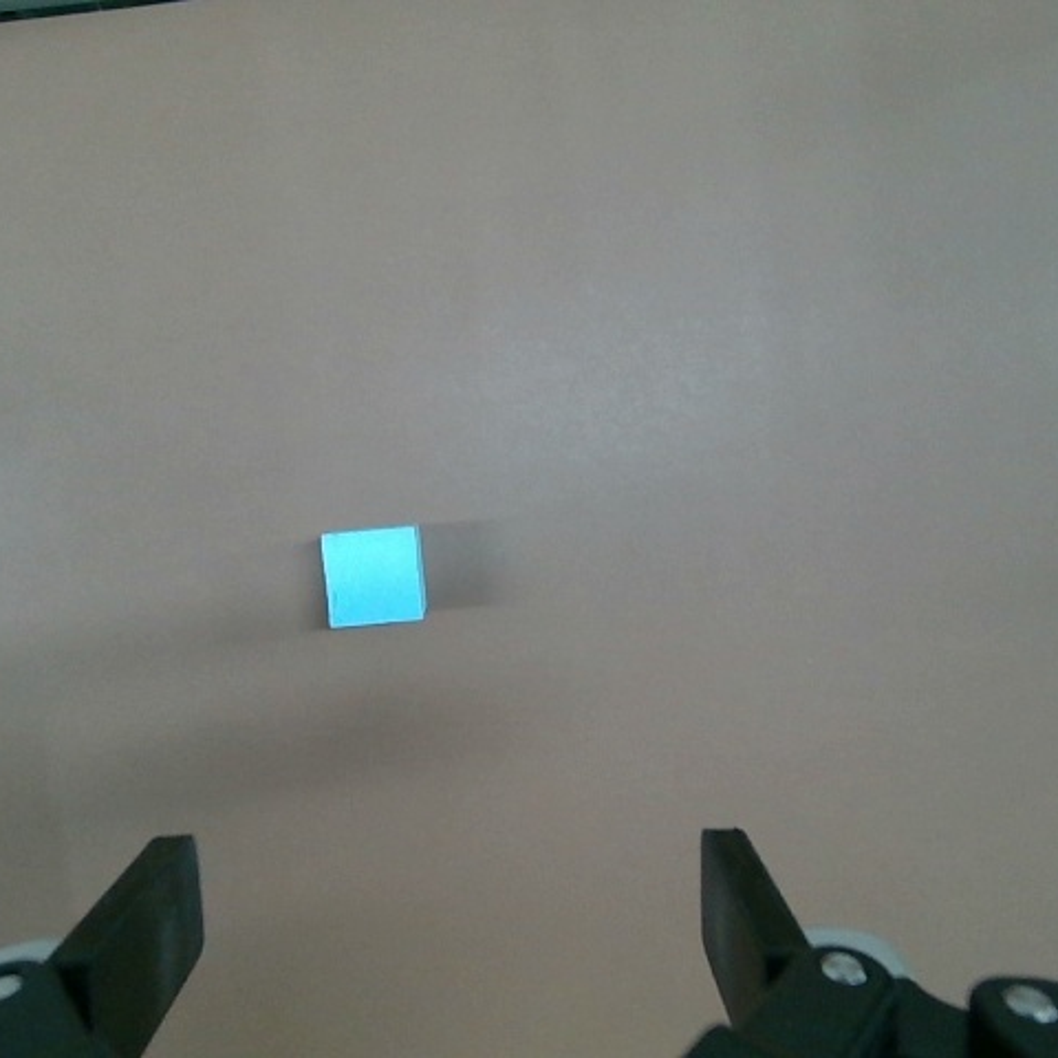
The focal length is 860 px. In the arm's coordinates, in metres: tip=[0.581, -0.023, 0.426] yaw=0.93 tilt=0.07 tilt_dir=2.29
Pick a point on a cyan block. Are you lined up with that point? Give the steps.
Cyan block: at (375, 578)
Spot straight below the gripper: (480, 588)
Offset right in the picture ≈ -0.064 m
Offset up in the picture ≈ 0.015 m
Picture right, in the arm's axes = (cos(yaw), sin(yaw)) = (cos(0.93), sin(0.93)) = (0.598, 0.802)
Picture up, in the arm's axes = (-sin(yaw), cos(yaw)) = (-0.802, 0.598)
Move = offset right · picture right + offset up · picture up = -0.064 · (0.598, 0.802) + 0.015 · (-0.802, 0.598) = (-0.050, -0.042) m
New position = tip + move = (0.581, -0.023) + (-0.050, -0.042) = (0.531, -0.065) m
Distance to move = √((-0.050)² + (-0.042)²) = 0.065 m
Lined up (within 0.02 m)? 0.065 ≥ 0.02, so no
